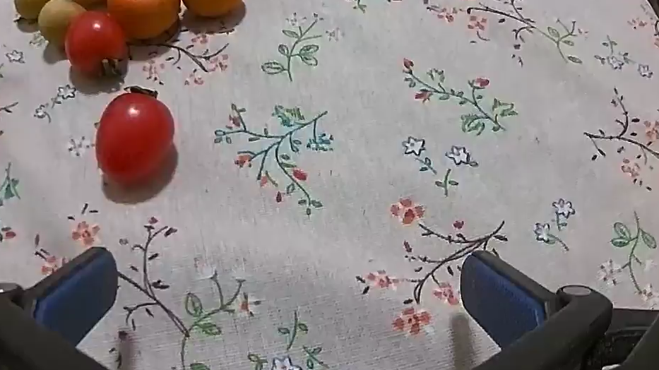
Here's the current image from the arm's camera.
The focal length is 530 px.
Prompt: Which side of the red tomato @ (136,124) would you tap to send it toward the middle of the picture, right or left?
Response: Left

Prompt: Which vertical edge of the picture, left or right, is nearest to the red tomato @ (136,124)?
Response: Left

